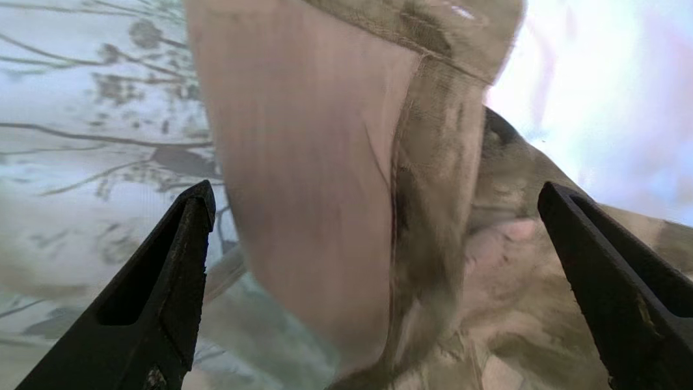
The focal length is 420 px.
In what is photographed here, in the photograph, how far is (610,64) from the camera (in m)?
0.199

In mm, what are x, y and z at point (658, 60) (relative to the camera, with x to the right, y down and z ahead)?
(137, -59, 185)

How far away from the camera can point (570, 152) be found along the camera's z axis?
0.210 m

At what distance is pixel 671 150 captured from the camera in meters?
0.181

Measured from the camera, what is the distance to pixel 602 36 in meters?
0.201

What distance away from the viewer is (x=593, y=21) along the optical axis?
20.3 centimetres

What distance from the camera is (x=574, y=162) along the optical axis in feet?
0.688

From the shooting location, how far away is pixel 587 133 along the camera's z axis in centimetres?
20.5

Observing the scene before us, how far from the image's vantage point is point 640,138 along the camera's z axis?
0.190m

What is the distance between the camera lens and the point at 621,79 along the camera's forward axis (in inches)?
7.70
